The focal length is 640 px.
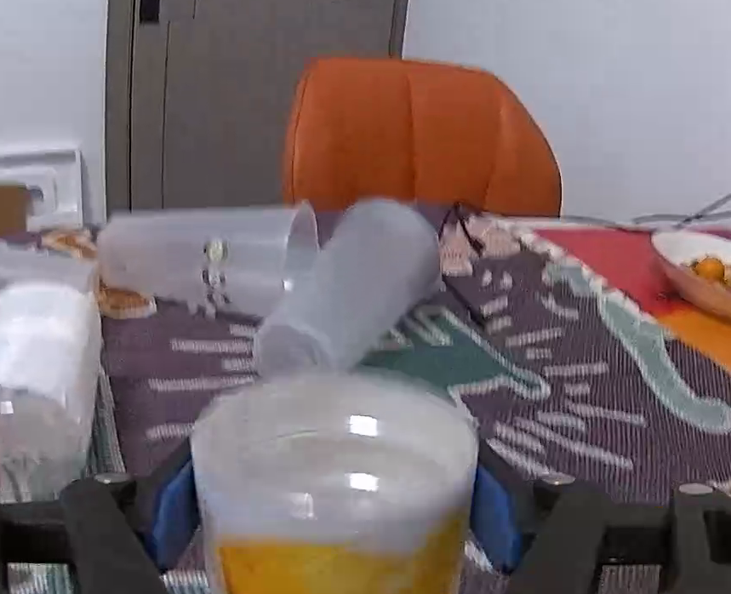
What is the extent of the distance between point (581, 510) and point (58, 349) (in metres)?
0.243

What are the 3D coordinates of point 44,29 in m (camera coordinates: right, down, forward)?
(-0.814, -0.689, 1.372)

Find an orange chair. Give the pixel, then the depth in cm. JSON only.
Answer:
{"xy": [420, 138], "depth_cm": 94.9}

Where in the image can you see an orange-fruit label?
(334, 497)

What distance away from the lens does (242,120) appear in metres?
1.701

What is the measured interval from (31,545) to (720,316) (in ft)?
2.023

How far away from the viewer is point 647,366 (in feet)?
1.405

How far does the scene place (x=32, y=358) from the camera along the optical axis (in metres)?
0.251

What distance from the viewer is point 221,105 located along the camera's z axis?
1.658 meters

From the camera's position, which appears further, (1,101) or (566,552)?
(1,101)

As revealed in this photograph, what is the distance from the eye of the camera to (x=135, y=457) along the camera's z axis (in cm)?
29.1

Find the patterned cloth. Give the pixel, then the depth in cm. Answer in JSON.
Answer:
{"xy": [557, 376], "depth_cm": 40.9}

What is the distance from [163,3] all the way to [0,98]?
0.495 m

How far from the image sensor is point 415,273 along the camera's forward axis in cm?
42.4

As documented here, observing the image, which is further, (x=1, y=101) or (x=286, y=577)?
(x=1, y=101)

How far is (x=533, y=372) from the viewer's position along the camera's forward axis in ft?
1.347

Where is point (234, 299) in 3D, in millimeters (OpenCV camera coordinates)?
(-85, 1, 408)

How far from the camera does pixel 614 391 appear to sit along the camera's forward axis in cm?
40.1

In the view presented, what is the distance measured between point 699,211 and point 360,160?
59.7 centimetres
